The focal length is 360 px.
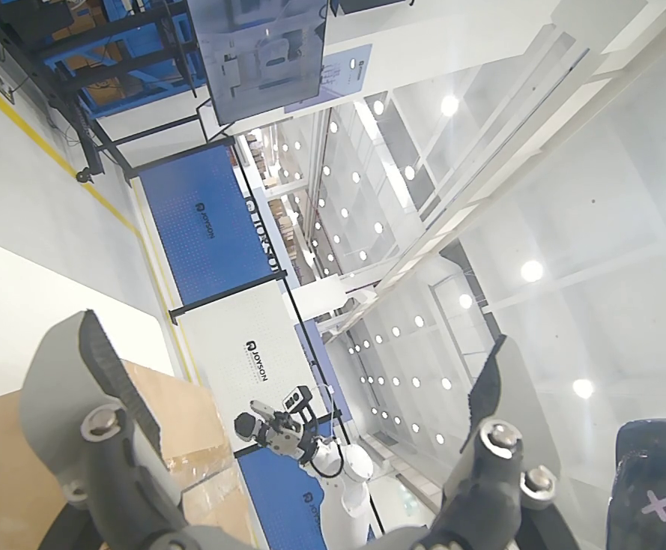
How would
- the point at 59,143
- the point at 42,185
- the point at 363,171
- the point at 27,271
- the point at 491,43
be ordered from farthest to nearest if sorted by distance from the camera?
the point at 363,171 → the point at 491,43 → the point at 59,143 → the point at 42,185 → the point at 27,271

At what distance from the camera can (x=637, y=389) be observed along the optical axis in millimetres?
3804

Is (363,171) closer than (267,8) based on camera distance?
No

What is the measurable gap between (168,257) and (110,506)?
3.084m

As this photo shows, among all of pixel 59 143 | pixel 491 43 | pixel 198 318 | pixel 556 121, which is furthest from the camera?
pixel 556 121

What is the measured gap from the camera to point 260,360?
270.2 cm

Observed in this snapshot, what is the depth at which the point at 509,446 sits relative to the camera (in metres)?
0.082

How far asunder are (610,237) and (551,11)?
2202 mm

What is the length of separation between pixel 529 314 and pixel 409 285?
2469 millimetres

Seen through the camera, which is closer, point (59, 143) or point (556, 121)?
point (59, 143)

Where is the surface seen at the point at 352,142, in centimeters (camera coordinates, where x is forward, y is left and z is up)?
(647.6, -32.6, 225.3)

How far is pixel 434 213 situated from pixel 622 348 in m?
2.868

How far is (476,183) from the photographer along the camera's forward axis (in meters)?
4.658

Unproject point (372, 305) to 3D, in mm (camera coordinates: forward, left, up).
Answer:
(7726, -846, -654)

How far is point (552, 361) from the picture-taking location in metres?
4.661

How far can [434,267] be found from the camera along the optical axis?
20.775 feet

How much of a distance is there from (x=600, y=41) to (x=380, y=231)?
4207mm

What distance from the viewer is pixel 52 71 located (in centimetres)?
208.2

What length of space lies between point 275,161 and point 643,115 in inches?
215.78

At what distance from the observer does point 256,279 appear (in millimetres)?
2884

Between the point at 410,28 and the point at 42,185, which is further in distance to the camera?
the point at 410,28

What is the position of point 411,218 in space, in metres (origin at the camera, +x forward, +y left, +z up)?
(5.873, -1.234, 0.879)

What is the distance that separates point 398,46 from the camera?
3.005 meters
